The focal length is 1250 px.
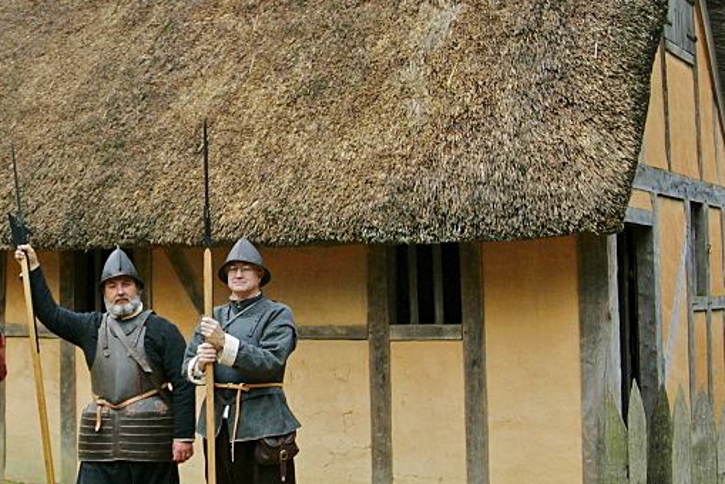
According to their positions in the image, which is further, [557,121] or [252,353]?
[557,121]

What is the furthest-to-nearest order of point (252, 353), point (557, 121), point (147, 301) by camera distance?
point (147, 301), point (557, 121), point (252, 353)

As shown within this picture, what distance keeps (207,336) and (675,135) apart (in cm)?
441

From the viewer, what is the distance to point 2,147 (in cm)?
826

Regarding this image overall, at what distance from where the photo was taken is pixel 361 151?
6.85 m

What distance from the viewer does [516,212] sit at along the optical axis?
624 cm

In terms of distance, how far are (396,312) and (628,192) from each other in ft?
5.67

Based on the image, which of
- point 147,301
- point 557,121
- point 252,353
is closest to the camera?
point 252,353

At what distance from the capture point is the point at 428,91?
696 centimetres

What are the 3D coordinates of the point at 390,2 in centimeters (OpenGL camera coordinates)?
(17, 147, -767)

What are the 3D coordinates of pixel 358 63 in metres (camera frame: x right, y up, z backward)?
(-0.03, 1.06, -7.39)

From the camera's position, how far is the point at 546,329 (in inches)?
269

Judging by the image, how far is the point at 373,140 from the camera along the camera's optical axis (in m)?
6.87

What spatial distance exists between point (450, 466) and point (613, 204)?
6.00 ft

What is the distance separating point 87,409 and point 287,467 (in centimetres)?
94

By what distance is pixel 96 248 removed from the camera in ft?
24.0

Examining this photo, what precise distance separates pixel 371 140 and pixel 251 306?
6.48 ft

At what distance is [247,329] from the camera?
5090mm

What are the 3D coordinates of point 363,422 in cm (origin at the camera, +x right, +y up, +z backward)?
(0, -103, -728)

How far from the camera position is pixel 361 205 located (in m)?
6.59

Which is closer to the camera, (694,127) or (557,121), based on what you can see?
(557,121)

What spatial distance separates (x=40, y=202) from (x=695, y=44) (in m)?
4.61
